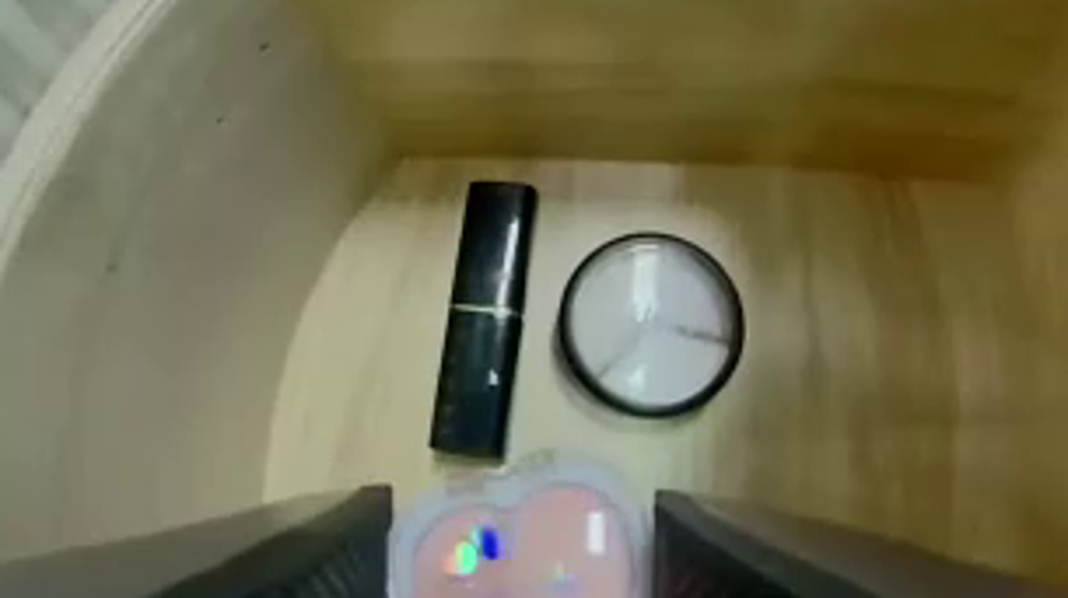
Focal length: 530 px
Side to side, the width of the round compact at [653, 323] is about 5.1 cm.
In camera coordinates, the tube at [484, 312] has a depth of 14.6 cm.
